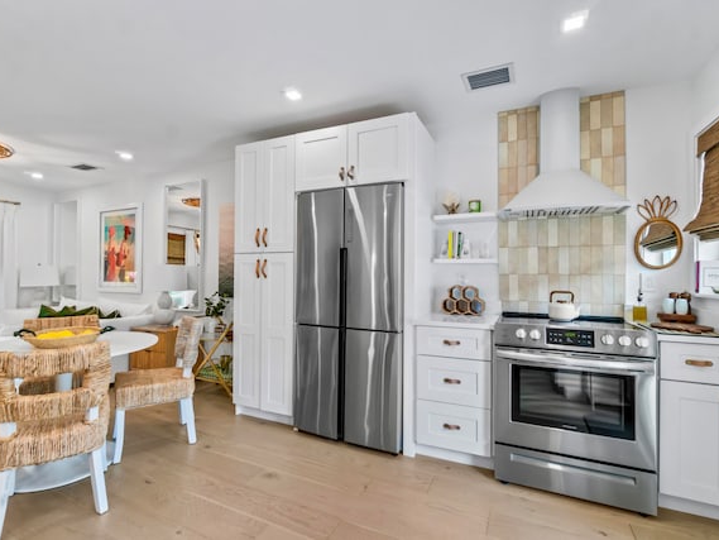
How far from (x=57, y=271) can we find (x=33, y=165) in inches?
72.4

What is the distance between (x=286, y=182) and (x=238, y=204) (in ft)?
1.83

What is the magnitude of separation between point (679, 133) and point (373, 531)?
10.5 feet

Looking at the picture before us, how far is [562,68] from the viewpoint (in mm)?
2324

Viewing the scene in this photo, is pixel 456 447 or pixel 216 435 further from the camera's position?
pixel 216 435

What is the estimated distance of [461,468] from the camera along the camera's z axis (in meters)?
2.45

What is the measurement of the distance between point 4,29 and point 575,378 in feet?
12.5

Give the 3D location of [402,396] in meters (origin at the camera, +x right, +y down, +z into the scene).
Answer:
(0.31, 0.91, 2.62)

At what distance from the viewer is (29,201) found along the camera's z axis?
5.71 m

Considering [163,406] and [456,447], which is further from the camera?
[163,406]

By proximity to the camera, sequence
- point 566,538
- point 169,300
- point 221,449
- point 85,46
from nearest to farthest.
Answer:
point 566,538
point 85,46
point 221,449
point 169,300

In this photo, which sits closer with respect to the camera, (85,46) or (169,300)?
(85,46)

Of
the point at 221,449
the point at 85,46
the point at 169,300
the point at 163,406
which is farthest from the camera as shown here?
the point at 169,300

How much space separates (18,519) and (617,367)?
3.32m

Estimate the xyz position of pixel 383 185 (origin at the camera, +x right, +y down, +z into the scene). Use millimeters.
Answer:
(179, -623, 2664)

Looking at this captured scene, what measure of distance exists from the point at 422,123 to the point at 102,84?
2408 millimetres

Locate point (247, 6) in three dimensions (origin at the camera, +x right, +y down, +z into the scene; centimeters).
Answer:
(-57, -133, 185)

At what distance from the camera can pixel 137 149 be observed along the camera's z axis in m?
4.06

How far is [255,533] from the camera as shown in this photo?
5.99 ft

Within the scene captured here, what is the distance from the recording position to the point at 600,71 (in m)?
2.35

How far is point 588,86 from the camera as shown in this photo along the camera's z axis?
2.54 m

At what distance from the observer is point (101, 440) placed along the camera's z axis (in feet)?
6.42

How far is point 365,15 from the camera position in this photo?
1890 millimetres
